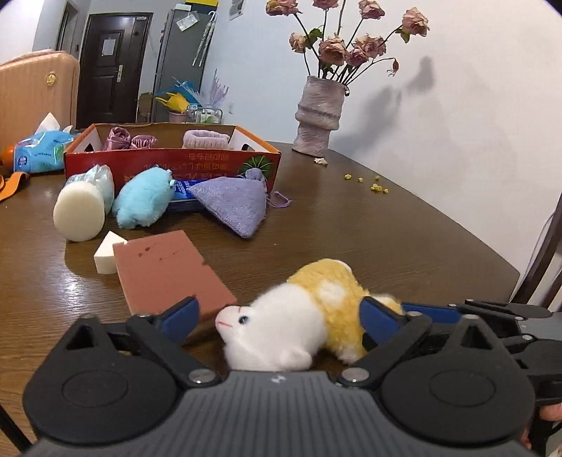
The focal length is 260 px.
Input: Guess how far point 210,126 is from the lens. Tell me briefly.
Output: Along the camera's viewing axis, point 210,126 is 526 mm out.
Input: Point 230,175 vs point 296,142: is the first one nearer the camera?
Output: yep
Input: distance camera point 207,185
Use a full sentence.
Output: From the viewpoint of this photo, point 207,185 is 303 mm away.
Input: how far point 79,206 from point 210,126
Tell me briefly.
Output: Point 79,206 and point 210,126 sit about 385 mm from each other.
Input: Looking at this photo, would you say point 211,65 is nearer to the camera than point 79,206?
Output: nope
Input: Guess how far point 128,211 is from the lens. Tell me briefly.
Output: The photo places point 128,211 at a depth of 251 mm.
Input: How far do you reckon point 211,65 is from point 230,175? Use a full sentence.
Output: The real-world distance between point 211,65 and point 230,175 is approximately 2560 mm.
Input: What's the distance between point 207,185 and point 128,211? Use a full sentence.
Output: The vector from point 207,185 to point 128,211 has a length of 100 mm.
